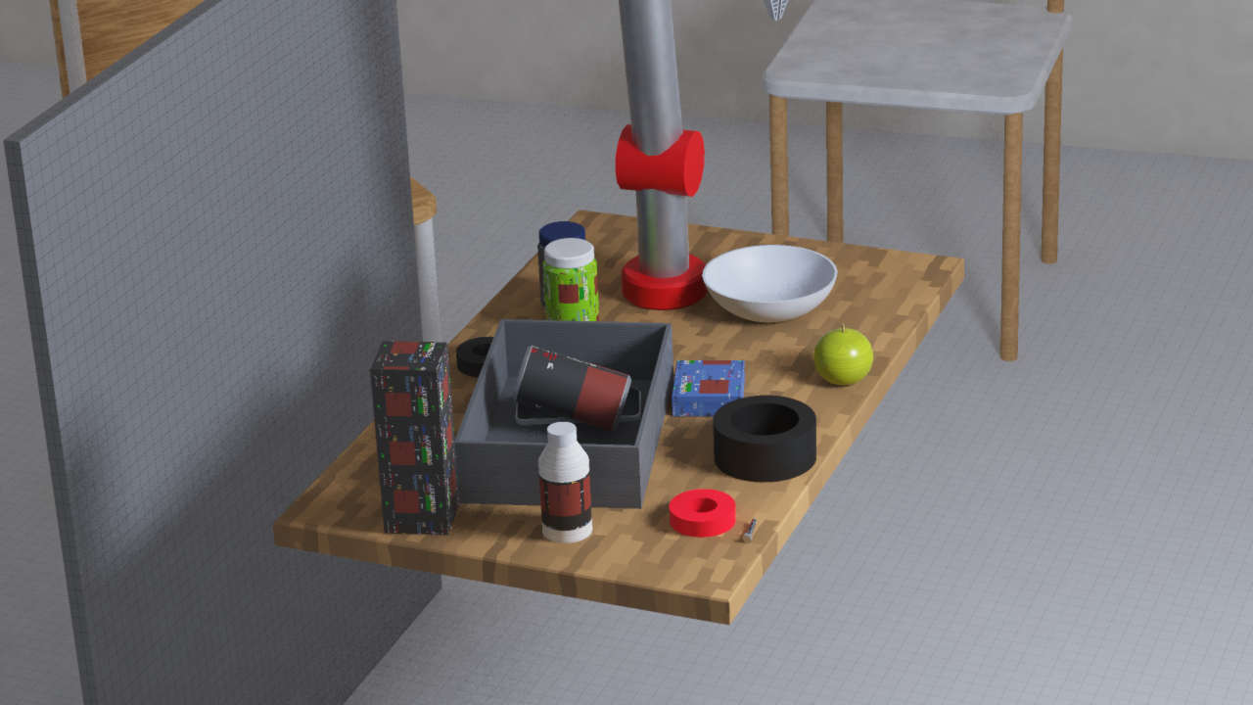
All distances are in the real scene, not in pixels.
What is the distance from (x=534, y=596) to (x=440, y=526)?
111.3 cm

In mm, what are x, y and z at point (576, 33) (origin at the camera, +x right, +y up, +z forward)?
(-98, 620, 5894)

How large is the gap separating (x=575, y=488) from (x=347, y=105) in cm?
87.5

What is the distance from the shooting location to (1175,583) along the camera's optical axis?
428.3 cm

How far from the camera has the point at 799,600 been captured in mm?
4281

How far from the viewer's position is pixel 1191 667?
408.8cm

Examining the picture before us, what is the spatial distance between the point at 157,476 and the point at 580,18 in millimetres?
2524

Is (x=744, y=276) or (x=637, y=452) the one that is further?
(x=744, y=276)

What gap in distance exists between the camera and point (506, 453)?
10.659 feet

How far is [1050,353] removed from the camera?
493.3 centimetres

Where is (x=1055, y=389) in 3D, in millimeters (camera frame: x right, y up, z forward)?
(683, -58, 4822)

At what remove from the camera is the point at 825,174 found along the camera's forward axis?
5619 mm

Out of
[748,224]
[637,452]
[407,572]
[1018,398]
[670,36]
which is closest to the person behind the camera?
[637,452]

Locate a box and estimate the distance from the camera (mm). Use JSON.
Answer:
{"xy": [706, 386], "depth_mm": 3448}

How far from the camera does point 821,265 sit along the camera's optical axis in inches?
145.60

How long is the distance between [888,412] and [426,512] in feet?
5.517

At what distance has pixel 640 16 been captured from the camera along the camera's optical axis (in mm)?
3508

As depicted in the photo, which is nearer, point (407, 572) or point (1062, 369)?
point (407, 572)
